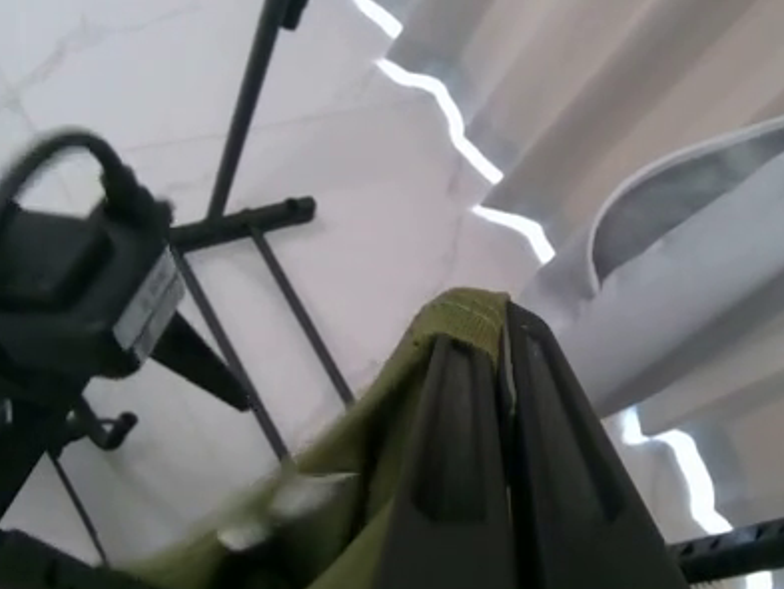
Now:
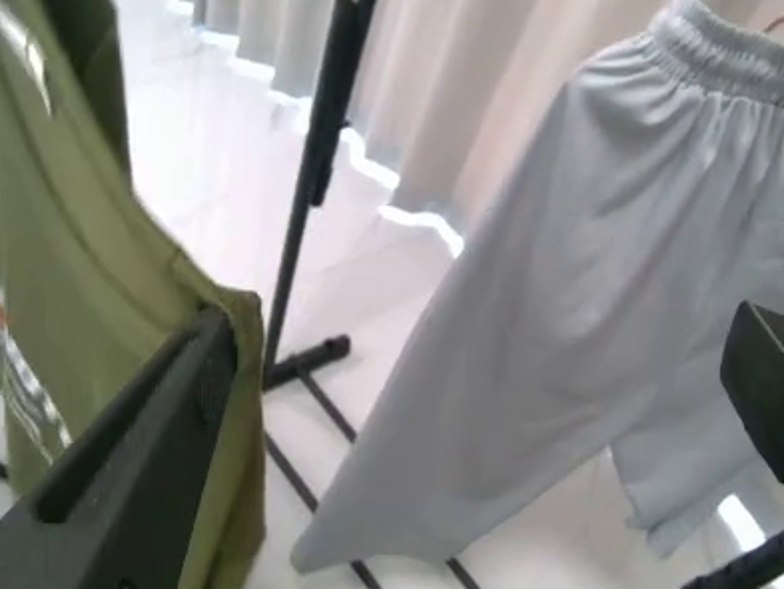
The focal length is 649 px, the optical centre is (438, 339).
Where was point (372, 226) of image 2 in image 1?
[363, 78]
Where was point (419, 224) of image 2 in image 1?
[417, 86]
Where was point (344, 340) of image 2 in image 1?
[308, 203]
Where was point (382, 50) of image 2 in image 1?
out of view
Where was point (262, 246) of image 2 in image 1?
[232, 77]
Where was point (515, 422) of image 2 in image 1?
hidden
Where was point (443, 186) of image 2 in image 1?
[452, 47]
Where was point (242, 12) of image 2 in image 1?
out of view
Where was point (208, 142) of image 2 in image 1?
out of view
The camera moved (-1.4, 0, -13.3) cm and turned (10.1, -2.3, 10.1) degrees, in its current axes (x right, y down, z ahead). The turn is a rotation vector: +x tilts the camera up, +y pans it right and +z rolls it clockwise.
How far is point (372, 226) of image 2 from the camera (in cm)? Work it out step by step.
Match in image 1: (363, 78)
Lens distortion: small
With the camera's turn undone = (363, 78) rotated by (-10.1, 2.3, -10.1) degrees = (360, 217)
Shift in x = 360 - 372 = -12 px
Pixels from centre = 360 - 438 = -78 px
Depth = (focal length × move right - pixels from centre × move ahead) / shift = (649 × (-1.4) - (-78) × (-13.3)) / (-12) = (-908.6 - 1037.4) / (-12) = -1946 / (-12) = 162.2 cm
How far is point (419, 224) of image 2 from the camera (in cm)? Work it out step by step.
Match in image 1: (417, 86)
Lens distortion: small
With the camera's turn undone = (417, 86) rotated by (-10.1, 2.3, -10.1) degrees = (411, 215)
Shift in y = 215 - 224 = -9 px, too small to triangulate
Depth ≈ 170.0 cm
